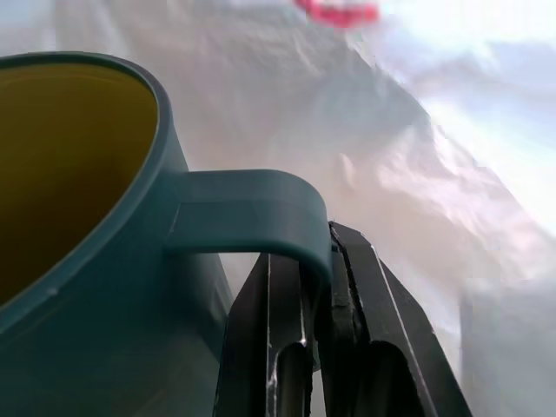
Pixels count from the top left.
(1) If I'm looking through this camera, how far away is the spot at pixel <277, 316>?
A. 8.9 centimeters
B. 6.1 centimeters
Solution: B
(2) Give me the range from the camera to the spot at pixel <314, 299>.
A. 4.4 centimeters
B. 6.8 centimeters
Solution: B
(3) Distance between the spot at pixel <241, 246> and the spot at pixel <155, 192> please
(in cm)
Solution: 1.7 centimeters.
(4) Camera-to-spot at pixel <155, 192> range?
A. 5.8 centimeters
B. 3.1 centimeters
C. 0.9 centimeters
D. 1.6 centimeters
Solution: A
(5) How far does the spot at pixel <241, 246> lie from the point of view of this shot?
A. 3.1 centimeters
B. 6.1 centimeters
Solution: B
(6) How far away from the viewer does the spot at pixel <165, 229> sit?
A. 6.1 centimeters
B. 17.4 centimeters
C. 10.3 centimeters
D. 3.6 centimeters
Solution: A
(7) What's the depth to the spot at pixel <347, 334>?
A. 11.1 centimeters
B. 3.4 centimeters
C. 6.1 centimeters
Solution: C
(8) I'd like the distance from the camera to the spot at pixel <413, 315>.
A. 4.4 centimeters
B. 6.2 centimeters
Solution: B
